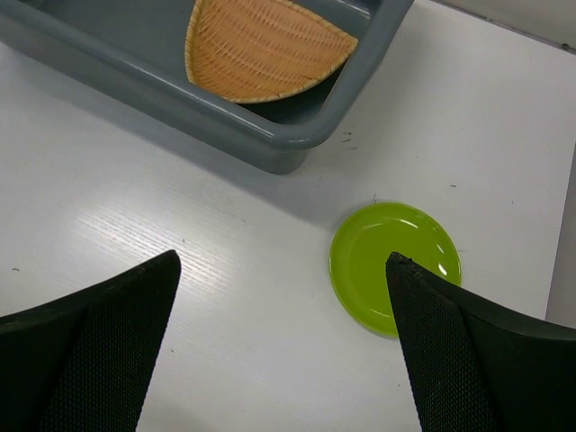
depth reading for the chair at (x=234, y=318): not found
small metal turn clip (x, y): no small metal turn clip in this image
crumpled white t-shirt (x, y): no crumpled white t-shirt visible
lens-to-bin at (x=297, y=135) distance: 0.290 m
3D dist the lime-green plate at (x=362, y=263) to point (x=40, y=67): 0.483 m
